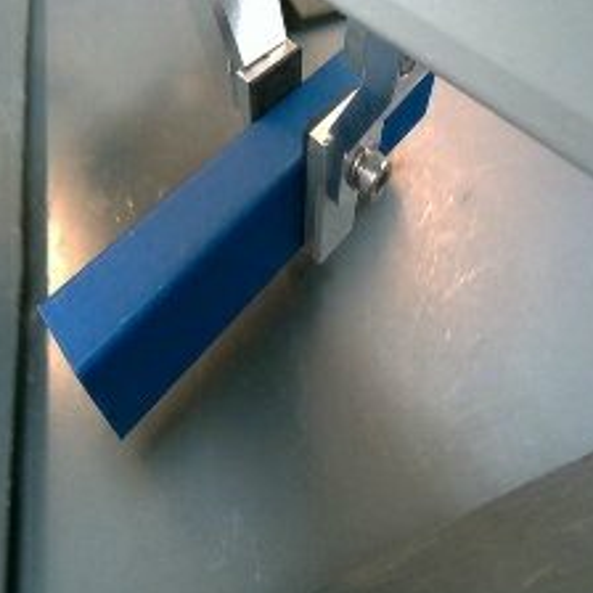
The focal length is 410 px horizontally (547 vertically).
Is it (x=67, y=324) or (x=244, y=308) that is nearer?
(x=67, y=324)

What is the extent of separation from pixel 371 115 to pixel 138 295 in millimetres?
77

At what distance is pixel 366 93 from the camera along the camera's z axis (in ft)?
0.384

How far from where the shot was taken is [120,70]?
0.220 metres

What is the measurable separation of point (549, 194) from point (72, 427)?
20.1 cm

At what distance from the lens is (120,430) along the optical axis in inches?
4.85

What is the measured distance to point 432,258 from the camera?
0.166 metres

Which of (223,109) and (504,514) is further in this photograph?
(223,109)

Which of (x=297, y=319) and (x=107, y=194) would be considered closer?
(x=297, y=319)

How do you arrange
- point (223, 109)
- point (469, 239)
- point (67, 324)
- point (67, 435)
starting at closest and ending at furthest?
point (67, 324) → point (67, 435) → point (469, 239) → point (223, 109)

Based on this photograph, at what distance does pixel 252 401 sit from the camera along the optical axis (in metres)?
0.138

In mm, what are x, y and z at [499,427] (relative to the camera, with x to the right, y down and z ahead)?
(65, 32, 136)

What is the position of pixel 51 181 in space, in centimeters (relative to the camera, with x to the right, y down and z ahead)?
(-11.2, -4.0, 18.2)

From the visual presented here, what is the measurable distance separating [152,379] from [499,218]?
5.73 inches

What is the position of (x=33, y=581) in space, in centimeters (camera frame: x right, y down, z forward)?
(-7.4, 6.0, 11.3)

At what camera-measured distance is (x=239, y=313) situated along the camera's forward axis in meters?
0.146

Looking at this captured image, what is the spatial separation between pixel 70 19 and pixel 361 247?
8.39 inches

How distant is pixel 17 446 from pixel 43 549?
2.8 centimetres

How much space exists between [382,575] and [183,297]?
0.078 m

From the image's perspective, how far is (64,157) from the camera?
0.620ft

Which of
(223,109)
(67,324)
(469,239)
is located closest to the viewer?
(67,324)

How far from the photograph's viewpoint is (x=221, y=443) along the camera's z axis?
0.132 meters

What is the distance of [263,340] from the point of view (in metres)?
0.149
